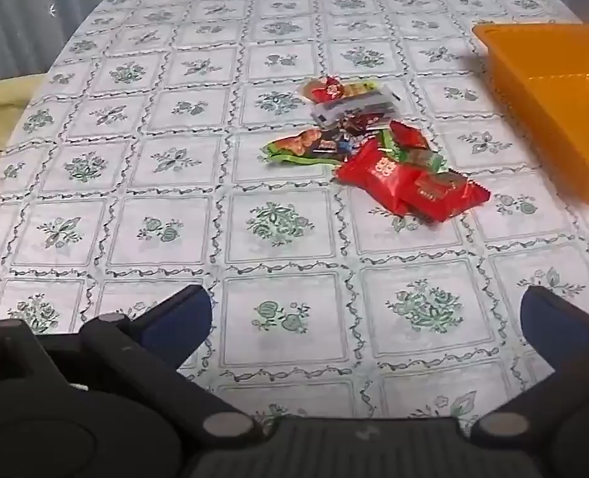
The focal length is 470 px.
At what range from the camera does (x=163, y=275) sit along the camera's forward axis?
36.6 cm

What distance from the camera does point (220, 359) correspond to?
0.32 metres

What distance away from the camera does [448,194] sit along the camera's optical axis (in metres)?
0.36

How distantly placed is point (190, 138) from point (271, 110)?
92 millimetres

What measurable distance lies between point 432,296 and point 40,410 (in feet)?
1.00

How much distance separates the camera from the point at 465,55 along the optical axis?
0.55m

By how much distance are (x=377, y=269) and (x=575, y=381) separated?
0.947ft

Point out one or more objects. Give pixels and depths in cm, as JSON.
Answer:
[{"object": "grey-white packet", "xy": [357, 104], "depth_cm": 45.9}, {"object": "worktop", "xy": [284, 281], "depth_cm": 35.6}]

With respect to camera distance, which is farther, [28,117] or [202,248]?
[28,117]

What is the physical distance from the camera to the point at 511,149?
1.412 ft

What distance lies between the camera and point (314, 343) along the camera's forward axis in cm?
32.1

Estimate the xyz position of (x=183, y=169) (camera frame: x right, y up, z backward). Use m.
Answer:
(-0.107, 0.064, -0.443)

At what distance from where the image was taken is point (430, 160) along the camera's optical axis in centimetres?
41.4

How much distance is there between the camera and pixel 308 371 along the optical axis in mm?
308

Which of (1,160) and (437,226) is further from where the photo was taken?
(1,160)

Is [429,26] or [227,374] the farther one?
[429,26]

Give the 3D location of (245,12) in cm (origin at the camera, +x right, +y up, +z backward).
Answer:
(-8.3, 33.8, -65.9)

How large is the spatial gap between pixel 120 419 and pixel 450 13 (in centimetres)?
72.1
